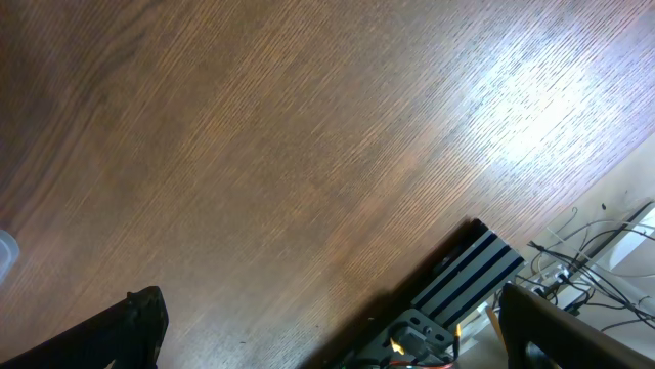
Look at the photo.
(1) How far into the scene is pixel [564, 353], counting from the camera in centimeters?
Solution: About 6.9 cm
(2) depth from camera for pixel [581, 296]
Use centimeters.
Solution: About 128.7 cm
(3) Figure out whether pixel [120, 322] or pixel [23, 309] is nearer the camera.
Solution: Pixel [120, 322]
